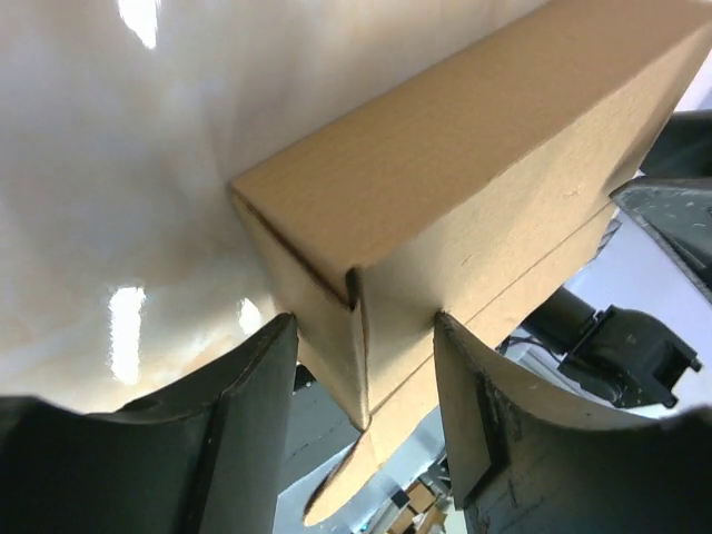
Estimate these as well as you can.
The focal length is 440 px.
- Which is closest to the camera between the point at (646, 102) and the point at (513, 518)?
- It looks like the point at (513, 518) is nearer.
- What's the camera's distance to the point at (484, 147)?
- That's 11.5 cm.
- Of the point at (460, 391) and the point at (150, 391), which has the smaller depth?
- The point at (460, 391), by the look of it.
- Could you estimate how far the point at (235, 343) is from the camera?
- 16.4 cm from the camera.
- Looking at this photo, what's the depth of the point at (277, 25)?
- Approximately 9.9 cm.
- Between the point at (460, 391) and the point at (484, 147), what's the distance?
- About 6.3 cm apart.
